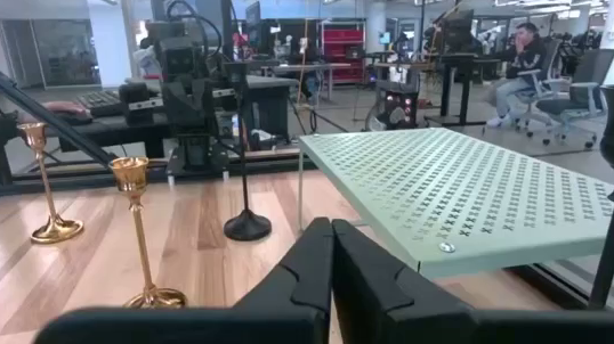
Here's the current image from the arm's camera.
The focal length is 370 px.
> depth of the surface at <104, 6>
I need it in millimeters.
3351 millimeters.
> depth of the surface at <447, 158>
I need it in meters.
0.389 meters.
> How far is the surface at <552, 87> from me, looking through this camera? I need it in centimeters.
407.1 centimeters.
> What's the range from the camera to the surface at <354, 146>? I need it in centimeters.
44.0 centimeters.
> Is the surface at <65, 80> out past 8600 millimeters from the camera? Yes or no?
No.
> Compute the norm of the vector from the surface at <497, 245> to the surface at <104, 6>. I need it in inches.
158.9 inches.
